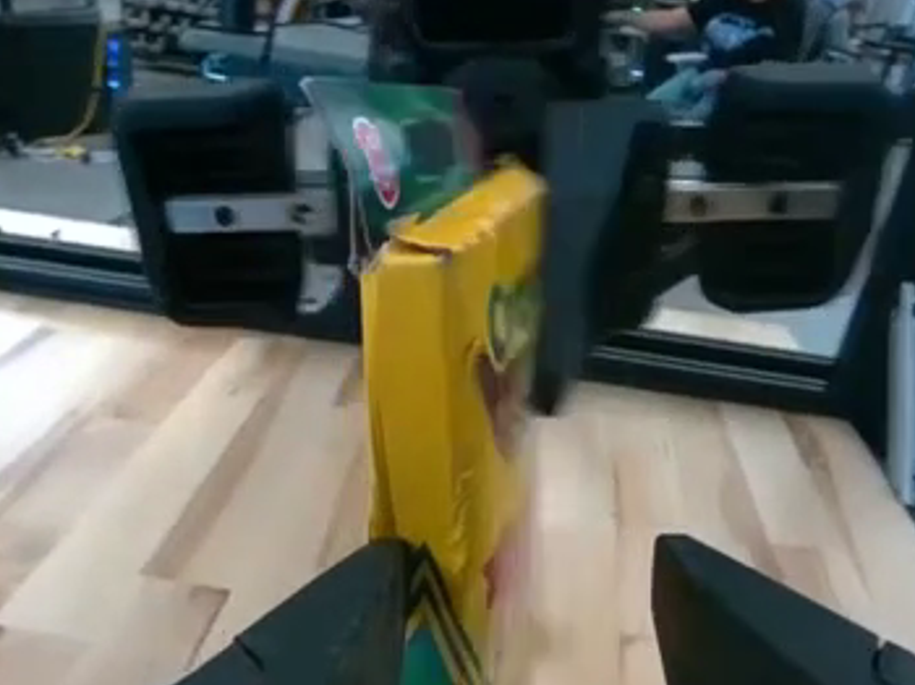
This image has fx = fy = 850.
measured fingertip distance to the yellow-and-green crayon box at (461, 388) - 25 mm
